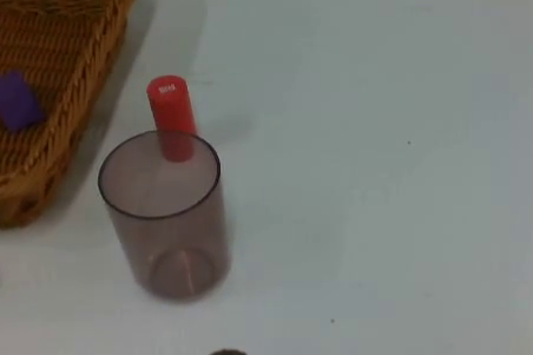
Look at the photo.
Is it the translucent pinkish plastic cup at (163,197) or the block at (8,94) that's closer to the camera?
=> translucent pinkish plastic cup
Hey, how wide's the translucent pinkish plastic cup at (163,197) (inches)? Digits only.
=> 2.4
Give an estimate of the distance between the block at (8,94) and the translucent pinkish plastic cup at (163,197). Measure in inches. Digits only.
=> 7.0
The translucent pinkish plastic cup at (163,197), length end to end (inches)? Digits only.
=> 4.2
